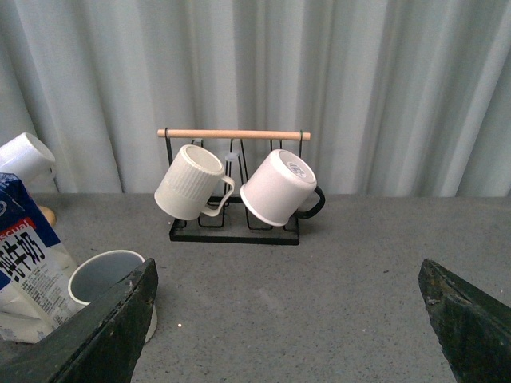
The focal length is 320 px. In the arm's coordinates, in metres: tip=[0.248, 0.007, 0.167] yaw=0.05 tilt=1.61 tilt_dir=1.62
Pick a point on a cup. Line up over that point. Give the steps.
Cup: pixel (192, 177)
Where the gripper would land: below the image
Offset right in the image ≈ -0.106 m
Offset up in the image ≈ 0.350 m
Image right, in the arm's axes = (cos(yaw), sin(yaw)) = (cos(0.05), sin(0.05)) = (0.999, 0.050)
Image up, in the arm's axes = (-sin(yaw), cos(yaw)) = (-0.050, 0.999)
Move = offset right · image right + offset up · image up = -0.106 · (0.999, 0.050) + 0.350 · (-0.050, 0.999) = (-0.123, 0.344) m
Goal = tip + move = (0.248, 0.007) + (-0.123, 0.344) = (0.125, 0.351) m
Distance to move = √((-0.123)² + 0.344²) = 0.365 m
Lined up already (within 0.02 m)? 0.365 ≥ 0.02, so no
